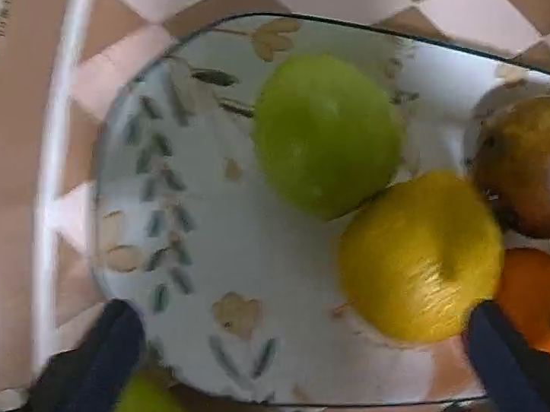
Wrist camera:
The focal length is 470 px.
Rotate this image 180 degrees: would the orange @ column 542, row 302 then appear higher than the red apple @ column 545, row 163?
Yes.
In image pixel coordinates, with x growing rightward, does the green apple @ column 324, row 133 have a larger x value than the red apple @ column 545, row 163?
No.
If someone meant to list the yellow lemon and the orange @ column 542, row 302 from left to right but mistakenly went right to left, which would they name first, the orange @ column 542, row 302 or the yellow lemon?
The orange.
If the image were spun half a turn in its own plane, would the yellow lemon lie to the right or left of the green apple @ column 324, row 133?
Left.
